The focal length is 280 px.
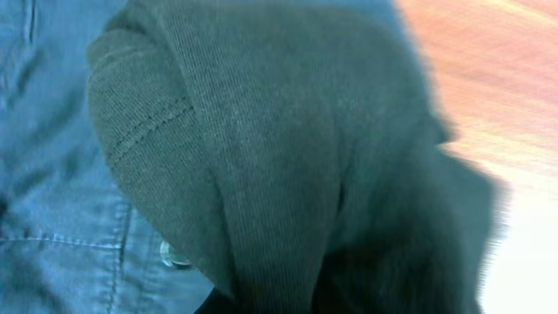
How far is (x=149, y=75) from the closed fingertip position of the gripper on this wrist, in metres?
0.080

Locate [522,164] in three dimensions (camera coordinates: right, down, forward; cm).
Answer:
(22.5, 0.6, 25.8)

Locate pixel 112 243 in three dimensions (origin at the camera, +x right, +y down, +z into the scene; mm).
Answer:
(-119, 61, 199)

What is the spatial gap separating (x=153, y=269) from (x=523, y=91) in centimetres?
36.1

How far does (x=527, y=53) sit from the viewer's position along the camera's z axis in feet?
0.902

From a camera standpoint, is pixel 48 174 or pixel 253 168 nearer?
pixel 253 168

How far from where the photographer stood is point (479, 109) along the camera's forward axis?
0.849 feet

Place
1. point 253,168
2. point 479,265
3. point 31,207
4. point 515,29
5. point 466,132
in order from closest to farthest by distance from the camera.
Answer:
point 253,168 < point 31,207 < point 479,265 < point 466,132 < point 515,29

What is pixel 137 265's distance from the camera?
201 mm

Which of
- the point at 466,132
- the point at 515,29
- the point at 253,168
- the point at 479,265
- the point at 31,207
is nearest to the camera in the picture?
the point at 253,168

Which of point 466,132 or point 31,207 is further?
point 466,132

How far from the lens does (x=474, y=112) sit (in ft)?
0.845

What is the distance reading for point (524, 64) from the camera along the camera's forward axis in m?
0.273

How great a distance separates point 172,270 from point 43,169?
113mm

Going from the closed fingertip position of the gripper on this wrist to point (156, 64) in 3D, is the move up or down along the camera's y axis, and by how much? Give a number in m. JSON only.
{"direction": "up", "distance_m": 0.069}

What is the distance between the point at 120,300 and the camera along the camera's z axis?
0.197 metres

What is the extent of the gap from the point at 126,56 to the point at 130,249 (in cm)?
14.9

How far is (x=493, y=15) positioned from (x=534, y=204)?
0.607 feet

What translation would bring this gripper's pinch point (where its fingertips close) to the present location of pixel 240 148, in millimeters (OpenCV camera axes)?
(-12, -37, 0)

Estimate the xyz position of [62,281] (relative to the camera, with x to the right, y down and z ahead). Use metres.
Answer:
(-0.148, 0.084, 0.190)

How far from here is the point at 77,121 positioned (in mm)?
196

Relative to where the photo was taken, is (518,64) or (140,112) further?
(518,64)

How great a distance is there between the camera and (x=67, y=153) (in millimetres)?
195

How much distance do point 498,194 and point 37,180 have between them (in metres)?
0.367

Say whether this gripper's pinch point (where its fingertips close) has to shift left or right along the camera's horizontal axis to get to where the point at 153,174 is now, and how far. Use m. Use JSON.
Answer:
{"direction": "left", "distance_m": 0.042}

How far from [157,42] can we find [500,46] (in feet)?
1.034

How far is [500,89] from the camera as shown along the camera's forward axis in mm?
265
